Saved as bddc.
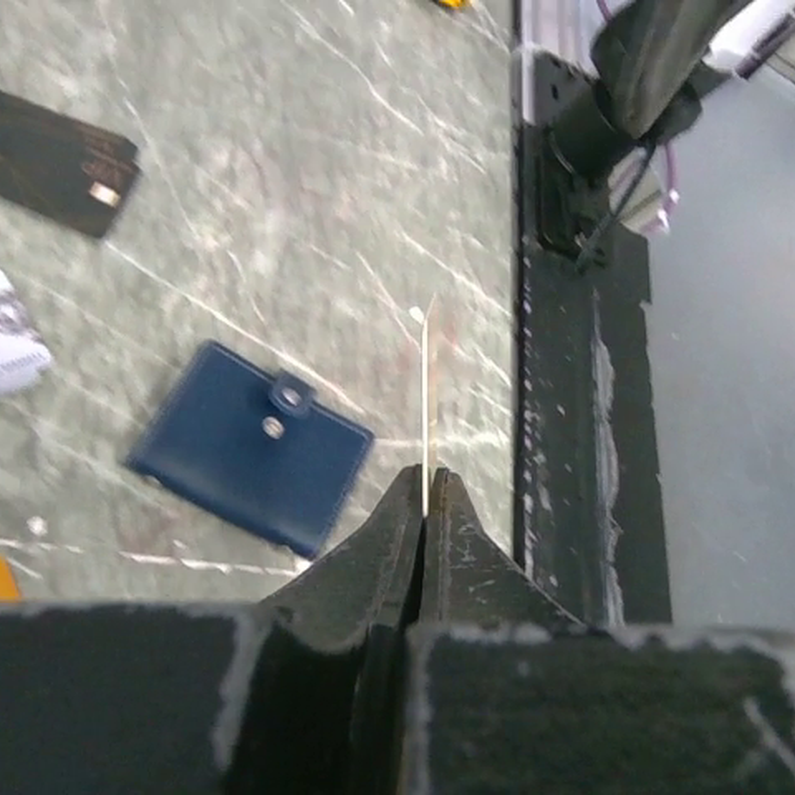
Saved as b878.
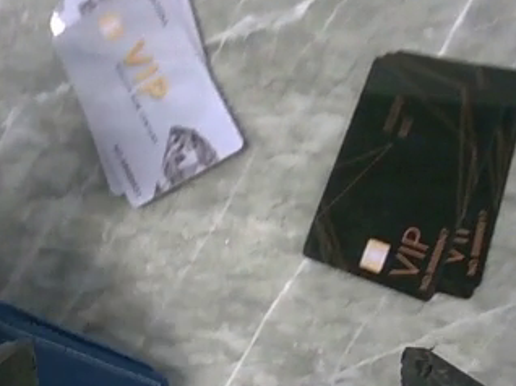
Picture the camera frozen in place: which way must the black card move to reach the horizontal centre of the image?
Left.
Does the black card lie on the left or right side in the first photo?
Left.
